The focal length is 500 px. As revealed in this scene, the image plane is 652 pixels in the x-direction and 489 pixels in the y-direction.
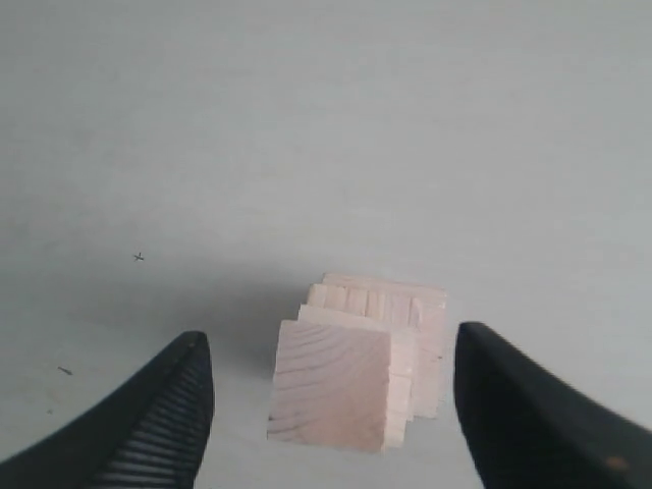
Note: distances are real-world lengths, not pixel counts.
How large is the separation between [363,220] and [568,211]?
0.16 metres

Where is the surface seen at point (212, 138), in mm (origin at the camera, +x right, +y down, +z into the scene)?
(-100, -78, 448)

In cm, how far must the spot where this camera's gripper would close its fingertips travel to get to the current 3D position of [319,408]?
5.0

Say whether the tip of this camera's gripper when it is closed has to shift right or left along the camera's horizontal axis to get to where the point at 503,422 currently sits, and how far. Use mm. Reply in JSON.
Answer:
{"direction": "right", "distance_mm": 31}

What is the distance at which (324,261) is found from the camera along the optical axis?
16.04 inches

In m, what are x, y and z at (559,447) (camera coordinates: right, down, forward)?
(0.033, 0.031, 0.071)

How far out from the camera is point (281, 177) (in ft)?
1.41

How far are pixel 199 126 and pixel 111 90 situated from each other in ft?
0.31

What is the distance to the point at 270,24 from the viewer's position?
472 millimetres

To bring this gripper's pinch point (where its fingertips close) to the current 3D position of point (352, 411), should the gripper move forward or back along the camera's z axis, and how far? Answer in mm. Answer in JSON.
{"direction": "forward", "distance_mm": 42}

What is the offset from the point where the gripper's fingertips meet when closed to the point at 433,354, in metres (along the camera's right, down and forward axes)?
(0.065, 0.045, 0.186)

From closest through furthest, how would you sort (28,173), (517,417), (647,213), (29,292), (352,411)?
(517,417) → (352,411) → (647,213) → (29,292) → (28,173)

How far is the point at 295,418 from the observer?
0.16 metres

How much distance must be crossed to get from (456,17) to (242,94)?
0.668 feet

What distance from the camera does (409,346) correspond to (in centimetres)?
20.5

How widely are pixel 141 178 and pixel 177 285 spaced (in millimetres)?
104

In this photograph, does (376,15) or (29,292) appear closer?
(29,292)

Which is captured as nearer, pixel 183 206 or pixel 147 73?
pixel 183 206

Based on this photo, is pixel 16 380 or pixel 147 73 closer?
pixel 16 380

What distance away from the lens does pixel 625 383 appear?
364 millimetres

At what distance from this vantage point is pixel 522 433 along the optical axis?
0.09 metres

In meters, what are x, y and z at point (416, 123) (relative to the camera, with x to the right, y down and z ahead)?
(0.078, -0.087, 0.430)

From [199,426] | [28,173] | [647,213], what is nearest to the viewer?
[199,426]

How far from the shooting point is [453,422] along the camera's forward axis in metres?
0.37

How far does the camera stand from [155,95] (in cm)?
46.5

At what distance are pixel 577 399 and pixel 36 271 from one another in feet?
1.49

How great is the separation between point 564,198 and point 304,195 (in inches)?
8.23
